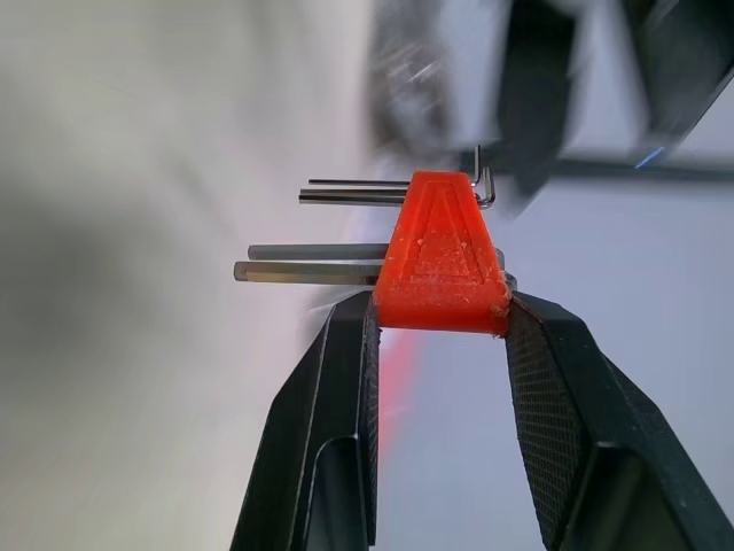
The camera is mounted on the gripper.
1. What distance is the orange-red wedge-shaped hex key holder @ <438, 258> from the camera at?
10.0 centimeters
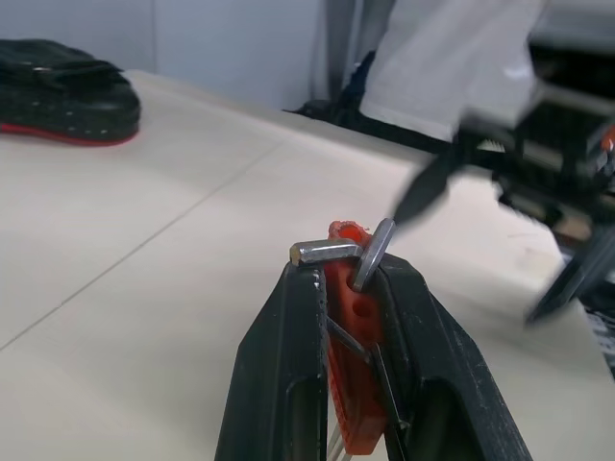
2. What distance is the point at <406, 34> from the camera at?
59.3 centimeters
